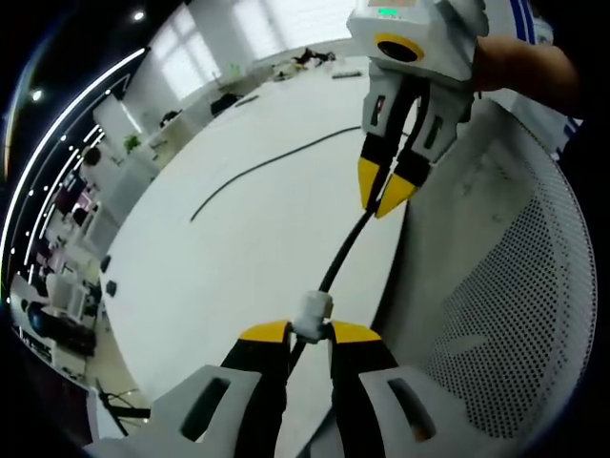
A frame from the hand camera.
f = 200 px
From where this photo was taken, how far away is the surface at column 213, row 108?
(A) 56.1 cm
(B) 83.4 cm
(C) 184.3 cm
(D) 124.0 cm
(D)
What depth does the camera see the surface at column 346, row 138 at?
(A) 27.6 cm
(B) 48.1 cm
(C) 83.9 cm
(D) 15.8 cm
(B)
Please report the distance between the lens and the surface at column 233, row 74.
(A) 454.8 cm
(B) 212.4 cm
(B)
Can you tell if the surface at column 183, row 197 is closer to the camera than the surface at column 371, row 161?
(A) No
(B) Yes
(A)
Is the surface at column 317, row 72 nearer the camera than the surface at column 343, row 167 is?
(A) No
(B) Yes
(A)
